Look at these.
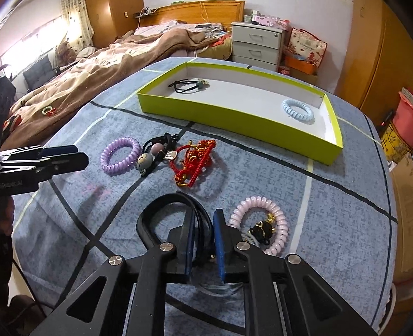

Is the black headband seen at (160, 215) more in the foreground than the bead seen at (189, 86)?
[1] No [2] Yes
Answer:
2
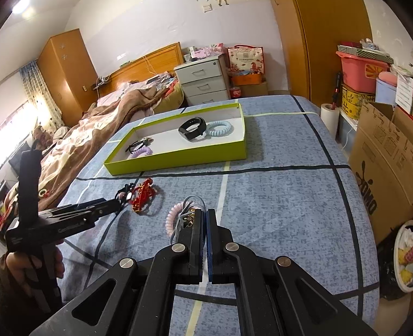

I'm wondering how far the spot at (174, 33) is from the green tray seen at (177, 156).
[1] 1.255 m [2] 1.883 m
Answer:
2
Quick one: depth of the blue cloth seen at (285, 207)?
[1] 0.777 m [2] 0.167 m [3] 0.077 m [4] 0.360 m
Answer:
2
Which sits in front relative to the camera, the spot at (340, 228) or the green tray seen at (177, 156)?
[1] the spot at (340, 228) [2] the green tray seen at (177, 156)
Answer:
1
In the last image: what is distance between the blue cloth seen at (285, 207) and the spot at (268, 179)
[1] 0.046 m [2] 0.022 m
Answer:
1
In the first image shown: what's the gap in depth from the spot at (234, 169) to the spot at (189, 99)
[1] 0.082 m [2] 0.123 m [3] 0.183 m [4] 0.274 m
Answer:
1
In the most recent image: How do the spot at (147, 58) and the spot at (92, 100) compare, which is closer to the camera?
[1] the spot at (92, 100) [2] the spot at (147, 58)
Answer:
2
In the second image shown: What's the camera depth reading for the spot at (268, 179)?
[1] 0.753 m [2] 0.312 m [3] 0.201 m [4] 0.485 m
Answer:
3
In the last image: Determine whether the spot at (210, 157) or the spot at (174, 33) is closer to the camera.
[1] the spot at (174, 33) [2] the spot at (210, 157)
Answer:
2
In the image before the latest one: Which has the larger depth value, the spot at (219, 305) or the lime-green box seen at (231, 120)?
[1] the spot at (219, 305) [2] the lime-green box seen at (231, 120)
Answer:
2
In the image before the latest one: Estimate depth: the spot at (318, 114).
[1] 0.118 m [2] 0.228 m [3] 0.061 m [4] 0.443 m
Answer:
2
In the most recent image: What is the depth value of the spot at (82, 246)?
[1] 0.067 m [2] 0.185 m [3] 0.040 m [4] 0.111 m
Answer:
2
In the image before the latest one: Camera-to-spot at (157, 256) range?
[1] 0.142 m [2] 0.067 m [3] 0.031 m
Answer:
2
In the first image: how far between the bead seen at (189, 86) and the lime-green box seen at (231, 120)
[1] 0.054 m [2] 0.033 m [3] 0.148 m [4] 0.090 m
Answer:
3
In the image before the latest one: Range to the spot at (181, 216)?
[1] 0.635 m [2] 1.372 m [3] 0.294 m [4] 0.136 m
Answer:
4
